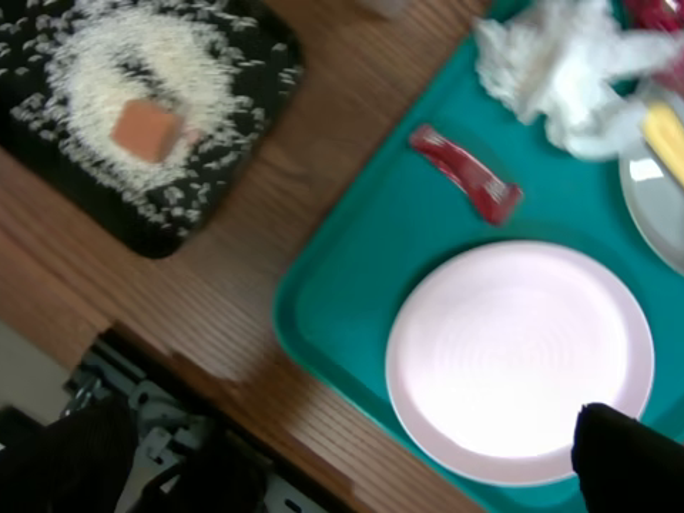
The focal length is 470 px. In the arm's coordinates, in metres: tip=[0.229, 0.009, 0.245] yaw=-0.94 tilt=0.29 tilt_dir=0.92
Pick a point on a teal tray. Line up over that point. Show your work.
Teal tray: at (403, 221)
Spot straight below the gripper: (384, 243)
Gap right in the picture ~ 0.015 m
Gap up in the picture ~ 0.017 m
Picture right, in the arm's axes = (cos(yaw), sin(yaw)) = (cos(-0.94), sin(-0.94)) = (0.590, -0.808)
Picture up, in the arm's axes = (-sin(yaw), cos(yaw)) = (0.808, 0.590)
Move = gap right * picture right + gap up * picture up = 0.015 * (0.590, -0.808) + 0.017 * (0.808, 0.590) = (0.023, -0.002) m
Goal = tip + move = (0.229, 0.009) + (0.023, -0.002) = (0.252, 0.007) m
Distance to move = sqrt(0.023**2 + (-0.002)**2) = 0.023 m
Lined up before moving (within 0.02 m)? 0.023 >= 0.02, so no
